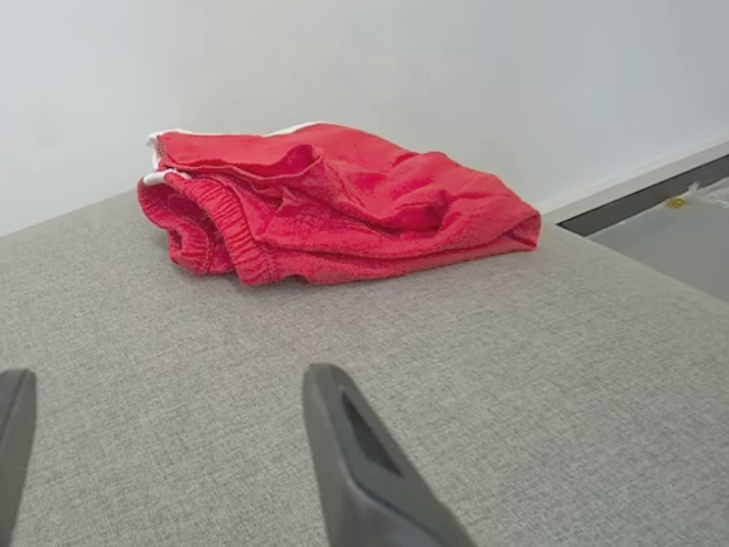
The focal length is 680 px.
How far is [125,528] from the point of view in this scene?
0.197 m

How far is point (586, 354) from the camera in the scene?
272 millimetres

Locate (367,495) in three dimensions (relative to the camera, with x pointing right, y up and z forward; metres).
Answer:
(0.001, -0.028, 0.083)

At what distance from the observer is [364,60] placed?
744mm

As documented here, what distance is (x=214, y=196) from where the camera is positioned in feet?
1.059

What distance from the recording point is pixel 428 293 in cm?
31.3

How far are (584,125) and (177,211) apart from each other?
693mm

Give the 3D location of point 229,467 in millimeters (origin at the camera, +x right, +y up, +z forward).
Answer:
(-45, -66, 221)

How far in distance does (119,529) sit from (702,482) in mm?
178

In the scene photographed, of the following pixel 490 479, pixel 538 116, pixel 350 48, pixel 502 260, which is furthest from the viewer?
pixel 538 116

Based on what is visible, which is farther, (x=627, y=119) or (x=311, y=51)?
(x=627, y=119)

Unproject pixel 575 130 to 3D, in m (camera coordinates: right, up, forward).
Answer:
(0.247, 0.169, 0.931)

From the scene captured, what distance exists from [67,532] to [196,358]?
96 millimetres

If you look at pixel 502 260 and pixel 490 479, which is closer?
pixel 490 479

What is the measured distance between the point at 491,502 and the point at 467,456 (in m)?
0.020

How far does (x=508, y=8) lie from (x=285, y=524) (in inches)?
28.70

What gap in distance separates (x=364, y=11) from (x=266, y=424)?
1.900 feet

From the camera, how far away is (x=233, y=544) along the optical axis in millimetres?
195

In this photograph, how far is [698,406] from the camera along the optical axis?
246mm

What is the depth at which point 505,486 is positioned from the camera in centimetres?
21.6

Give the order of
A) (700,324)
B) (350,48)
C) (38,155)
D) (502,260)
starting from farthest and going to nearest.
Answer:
(350,48) → (38,155) → (502,260) → (700,324)

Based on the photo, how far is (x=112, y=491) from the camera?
0.210 meters

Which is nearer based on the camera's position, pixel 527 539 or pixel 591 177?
pixel 527 539
